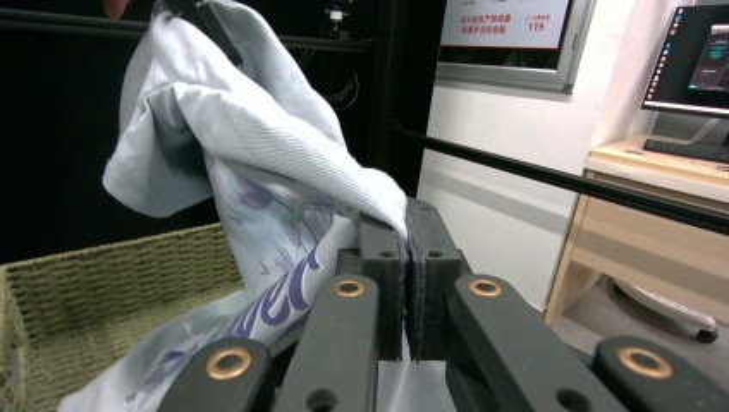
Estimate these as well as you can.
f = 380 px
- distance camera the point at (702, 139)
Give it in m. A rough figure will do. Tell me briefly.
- From where the picture was taken, the point at (702, 139) is about 1.6 m away.
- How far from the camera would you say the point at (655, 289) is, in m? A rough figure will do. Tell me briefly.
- The range from the camera to the point at (655, 289) is 1.2 m.
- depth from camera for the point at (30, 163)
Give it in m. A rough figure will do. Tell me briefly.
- Seen from the camera, the point at (30, 163) lies at a depth of 0.9 m.
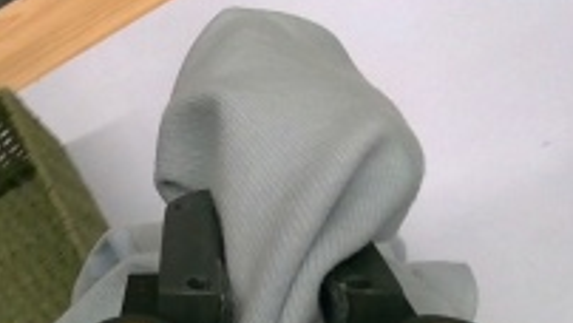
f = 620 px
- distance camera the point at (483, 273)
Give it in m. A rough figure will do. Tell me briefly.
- From where the picture was taken, the point at (483, 273) is about 0.5 m away.
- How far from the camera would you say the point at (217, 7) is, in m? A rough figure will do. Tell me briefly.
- The range from the camera to the point at (217, 7) is 0.5 m.
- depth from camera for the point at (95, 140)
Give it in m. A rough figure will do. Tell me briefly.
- Seen from the camera, the point at (95, 140) lies at a depth of 0.5 m.
